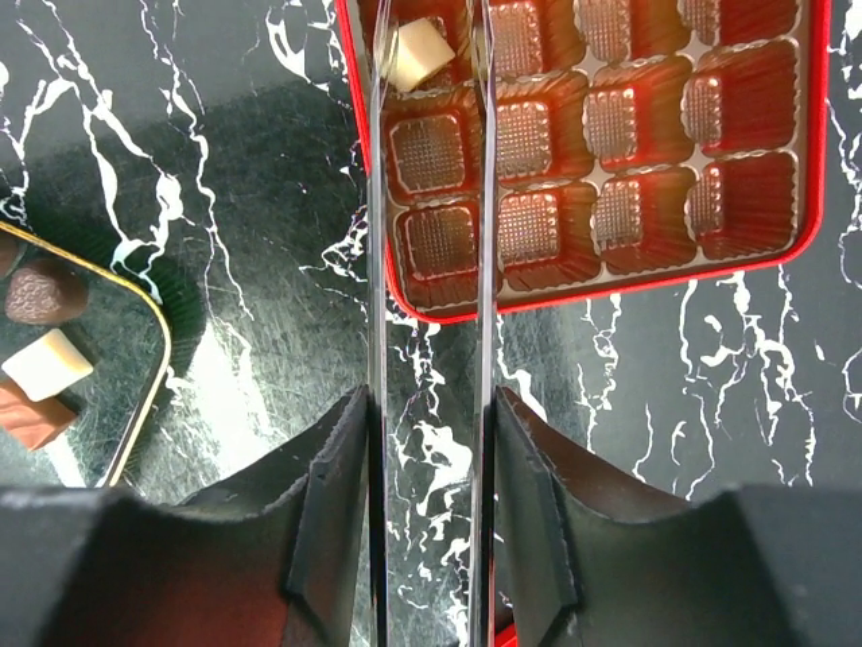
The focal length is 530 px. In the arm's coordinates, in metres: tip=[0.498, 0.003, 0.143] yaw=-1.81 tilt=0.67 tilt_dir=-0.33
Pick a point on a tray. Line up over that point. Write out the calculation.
Tray: pixel (663, 121)
Where the gripper would land: (415, 315)
Gap right in the picture ≈ 0.112 m
Gap up in the picture ≈ 0.092 m
Picture right, in the arm's axes = (cos(yaw), sin(yaw)) = (cos(-1.81), sin(-1.81)) = (-0.237, -0.972)
Picture up, in the arm's axes = (-sin(yaw), cos(yaw)) = (0.972, -0.237)
Move = gap right × picture right + gap up × picture up = 0.112 × (-0.237, -0.972) + 0.092 × (0.972, -0.237) = (0.063, -0.131) m
Goal = tip + move = (0.498, 0.003) + (0.063, -0.131) = (0.561, -0.128) m
Length of the move = √(0.063² + (-0.131)²) = 0.145 m
Lined up before moving (within 0.02 m)? 0.145 ≥ 0.02, so no
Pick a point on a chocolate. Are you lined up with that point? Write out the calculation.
Chocolate: pixel (46, 295)
Where the gripper would land: (415, 315)
Gap right in the picture ≈ -0.168 m
Gap up in the picture ≈ 0.018 m
Picture right, in the arm's axes = (cos(yaw), sin(yaw)) = (cos(-1.81), sin(-1.81)) = (-0.237, -0.972)
Picture up, in the arm's axes = (-sin(yaw), cos(yaw)) = (0.972, -0.237)
Move = gap right × picture right + gap up × picture up = -0.168 × (-0.237, -0.972) + 0.018 × (0.972, -0.237) = (0.057, 0.159) m
Goal = tip + move = (0.498, 0.003) + (0.057, 0.159) = (0.555, 0.162) m
Length of the move = √(0.057² + 0.159²) = 0.169 m
Lined up (within 0.02 m)? 0.169 ≥ 0.02, so no
